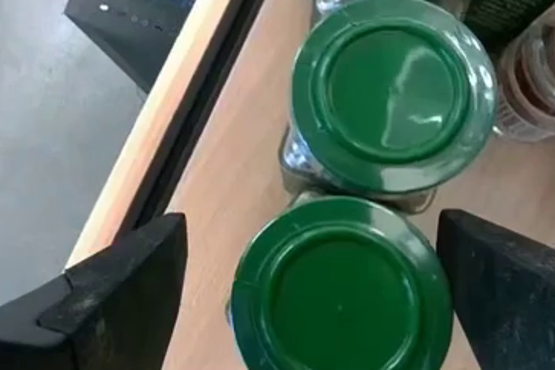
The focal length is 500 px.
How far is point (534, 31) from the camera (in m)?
0.166
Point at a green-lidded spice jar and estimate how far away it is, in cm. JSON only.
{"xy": [392, 71], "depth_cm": 9.9}
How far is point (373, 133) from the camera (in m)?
0.097
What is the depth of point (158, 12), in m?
0.577
